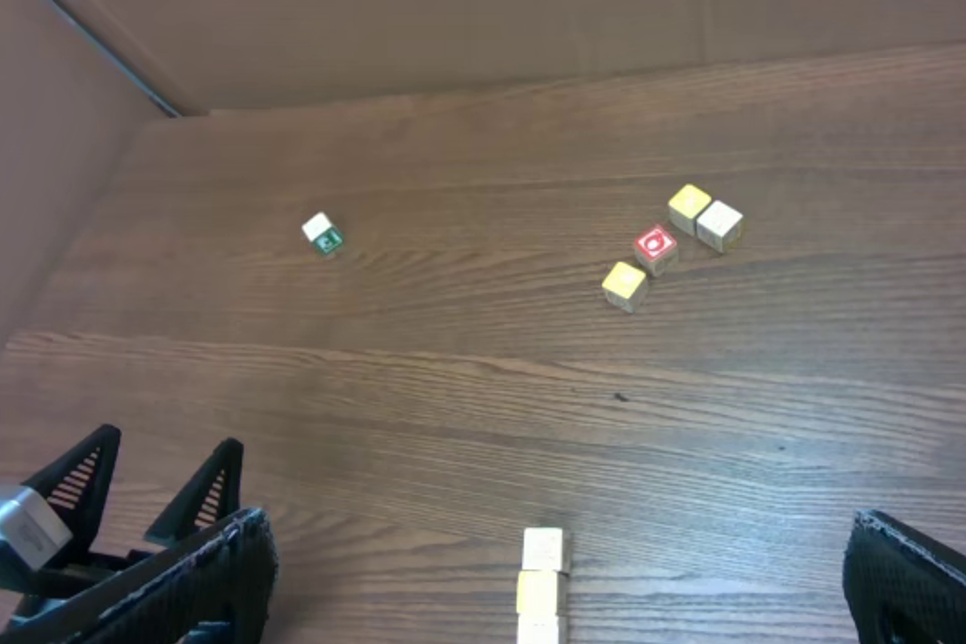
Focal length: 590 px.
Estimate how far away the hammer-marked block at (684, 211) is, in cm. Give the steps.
Physical size ~ 4.0 cm
Opposite edges: (678, 226), (697, 187)
Apparent size = sqrt((697 - 678)**2 + (226 - 187)**2) = 43 px
Depth = focal length * physical size / apparent size = 590 * 4.0 / 43 = 54.9 cm
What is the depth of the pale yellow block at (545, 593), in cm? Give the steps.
Physical size ~ 3.5 cm
Opposite edges: (517, 593), (564, 593)
Apparent size = 564 - 517 = 47 px
Depth = focal length * physical size / apparent size = 590 * 3.5 / 47 = 43.9 cm
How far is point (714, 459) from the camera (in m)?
0.470
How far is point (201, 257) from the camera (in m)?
0.749
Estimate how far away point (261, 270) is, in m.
0.708
